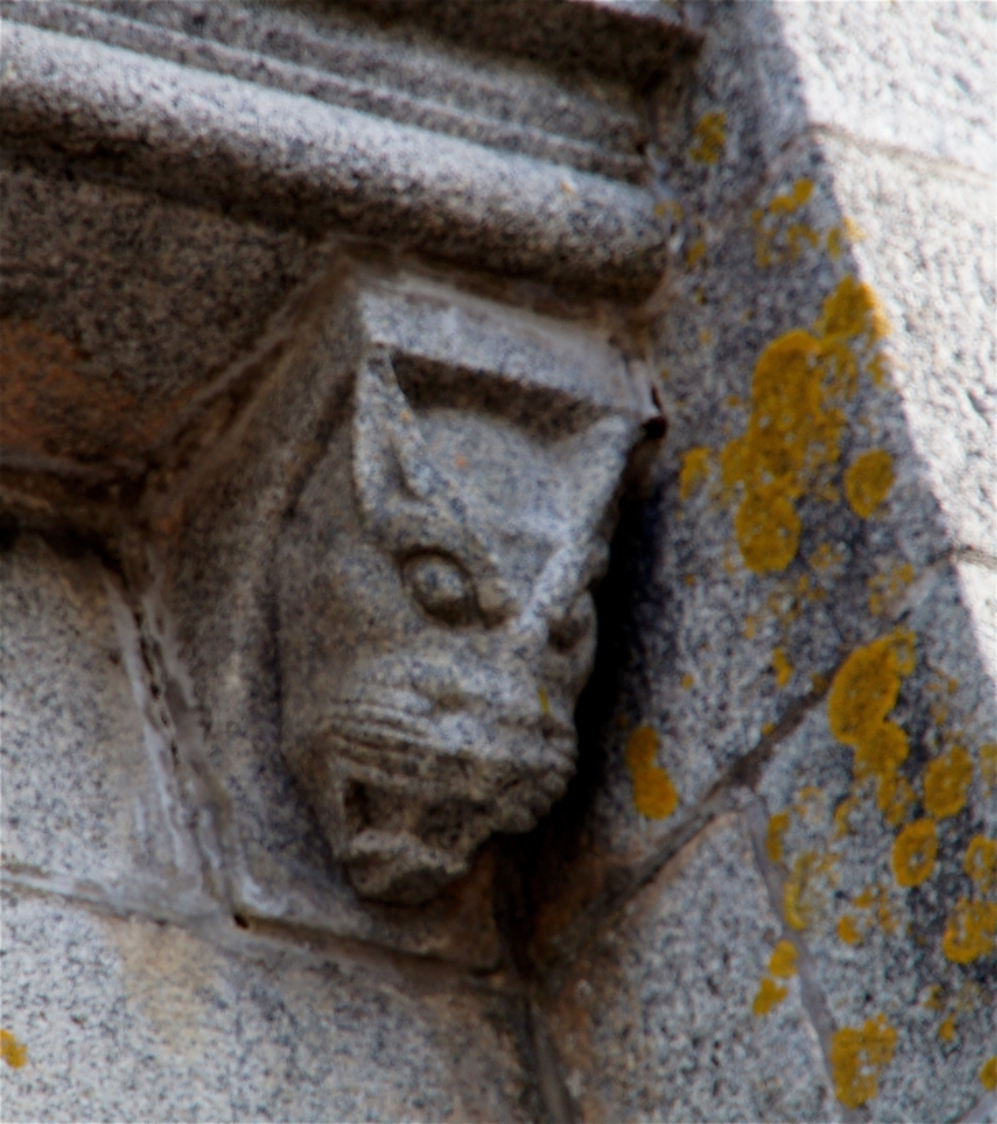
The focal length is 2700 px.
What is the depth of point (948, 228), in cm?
145.4
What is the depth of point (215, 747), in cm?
147.6
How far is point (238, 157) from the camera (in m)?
1.420
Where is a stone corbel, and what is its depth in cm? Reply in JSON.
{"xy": [407, 577], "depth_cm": 140.1}
